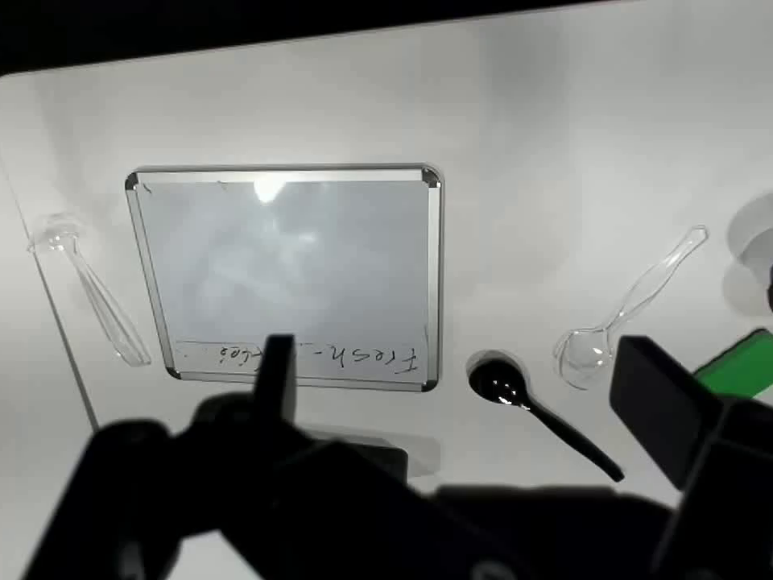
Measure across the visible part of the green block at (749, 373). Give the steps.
True size ≈ 6.1 cm
Edges: (732, 347), (762, 391)
Apparent size = √((762 − 732)² + (391 − 347)²) = 53 px
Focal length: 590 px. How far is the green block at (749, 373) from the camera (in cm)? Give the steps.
Depth = focal length × true size / apparent size = 590 × 6.1 / 53 = 67.9 cm
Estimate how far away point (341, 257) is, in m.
0.674
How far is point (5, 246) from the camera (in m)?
0.744
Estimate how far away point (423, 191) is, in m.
0.625
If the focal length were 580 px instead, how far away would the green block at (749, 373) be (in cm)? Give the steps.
Depth = focal length × true size / apparent size = 580 × 6.1 / 53 = 66.8 cm
